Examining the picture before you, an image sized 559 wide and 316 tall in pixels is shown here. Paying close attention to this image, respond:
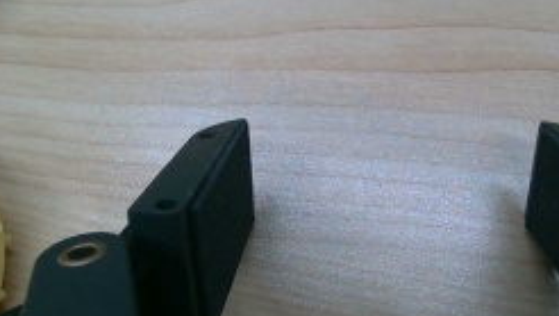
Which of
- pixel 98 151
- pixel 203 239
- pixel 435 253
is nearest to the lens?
pixel 203 239

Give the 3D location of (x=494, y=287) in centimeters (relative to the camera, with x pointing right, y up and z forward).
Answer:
(4.3, -2.6, 9.5)

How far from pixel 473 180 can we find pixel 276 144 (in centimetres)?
4.6

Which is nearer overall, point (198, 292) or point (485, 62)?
point (198, 292)

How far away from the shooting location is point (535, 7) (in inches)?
4.94

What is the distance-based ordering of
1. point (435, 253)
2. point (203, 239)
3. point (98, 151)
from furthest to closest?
point (98, 151) → point (435, 253) → point (203, 239)

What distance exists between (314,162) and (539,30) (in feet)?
0.232

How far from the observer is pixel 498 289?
0.311ft

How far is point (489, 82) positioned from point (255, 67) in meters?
0.059

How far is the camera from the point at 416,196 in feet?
0.347

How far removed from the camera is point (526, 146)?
10.8 cm

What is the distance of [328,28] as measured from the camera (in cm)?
13.0

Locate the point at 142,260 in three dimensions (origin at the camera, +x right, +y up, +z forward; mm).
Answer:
(-18, -14, 70)

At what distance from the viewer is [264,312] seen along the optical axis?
0.099m

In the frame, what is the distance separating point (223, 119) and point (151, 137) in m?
0.017

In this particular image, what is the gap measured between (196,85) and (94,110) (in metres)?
0.025

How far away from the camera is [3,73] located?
0.135 metres

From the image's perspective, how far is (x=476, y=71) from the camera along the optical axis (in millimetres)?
118

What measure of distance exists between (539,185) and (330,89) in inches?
2.19

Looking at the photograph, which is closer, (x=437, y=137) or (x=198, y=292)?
(x=198, y=292)

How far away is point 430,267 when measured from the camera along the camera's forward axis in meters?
0.099

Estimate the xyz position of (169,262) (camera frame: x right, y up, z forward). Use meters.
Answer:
(-0.014, -0.014, 0.069)

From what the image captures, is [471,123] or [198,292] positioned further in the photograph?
[471,123]
